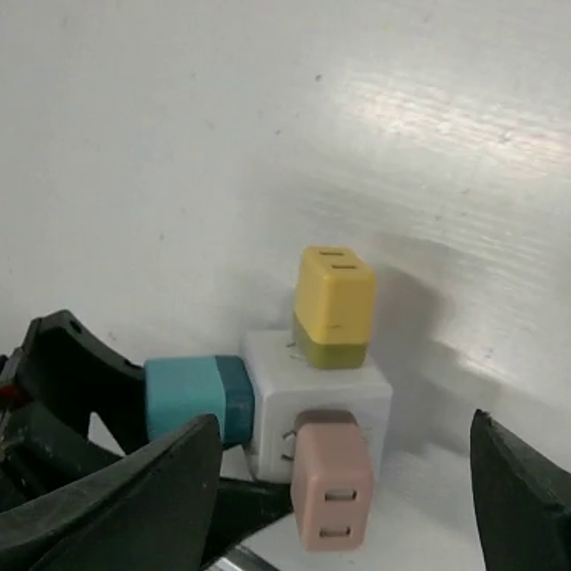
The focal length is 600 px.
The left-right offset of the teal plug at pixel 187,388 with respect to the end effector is 0.071 m to the left.
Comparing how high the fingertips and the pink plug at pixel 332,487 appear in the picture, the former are higher.
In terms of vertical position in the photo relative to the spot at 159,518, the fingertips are further up.
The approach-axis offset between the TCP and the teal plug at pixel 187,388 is 0.072 m.
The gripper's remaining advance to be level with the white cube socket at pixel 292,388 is 0.065 m.
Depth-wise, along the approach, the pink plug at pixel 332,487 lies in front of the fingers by 0.023 m.
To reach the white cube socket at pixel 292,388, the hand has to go left.
